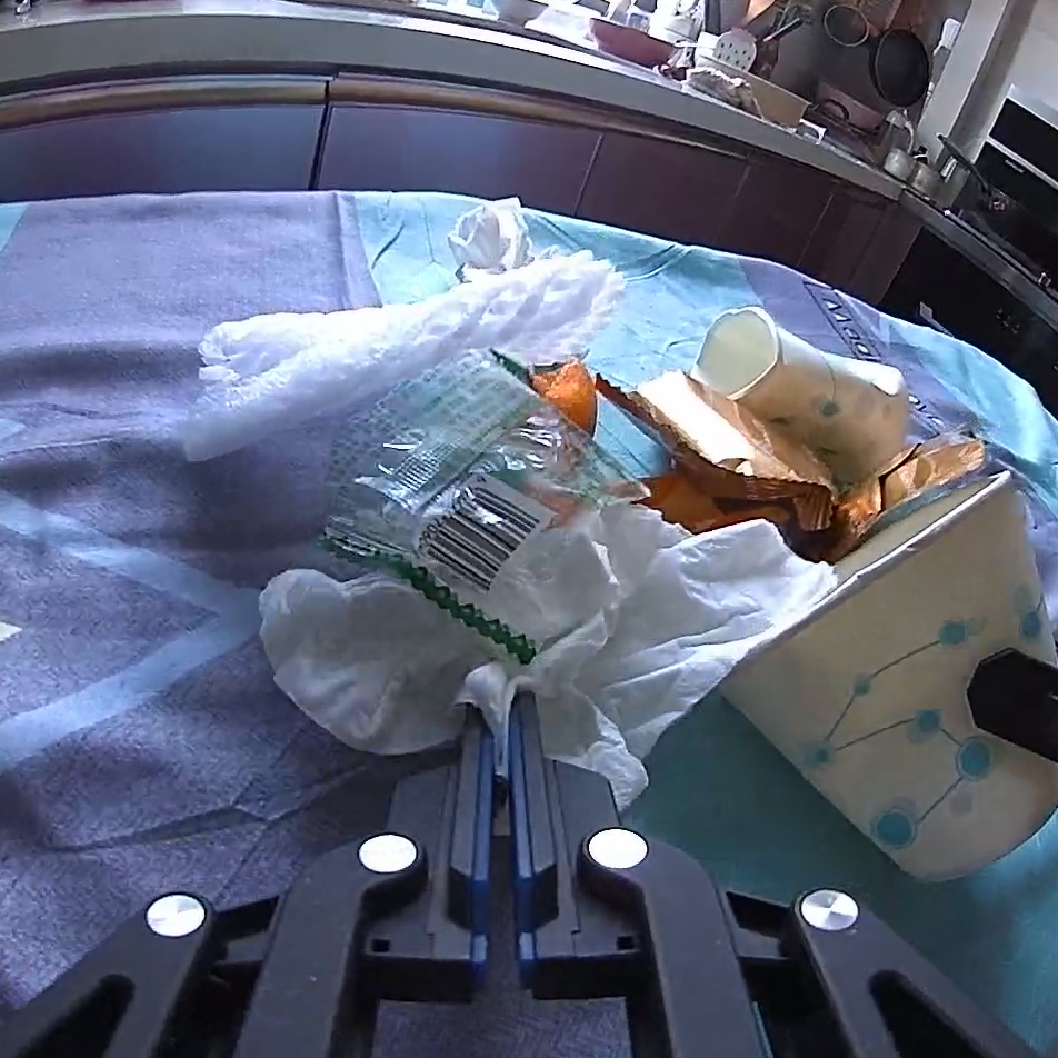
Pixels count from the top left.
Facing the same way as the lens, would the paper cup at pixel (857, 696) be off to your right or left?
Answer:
right
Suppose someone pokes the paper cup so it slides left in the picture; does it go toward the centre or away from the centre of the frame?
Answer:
toward the centre
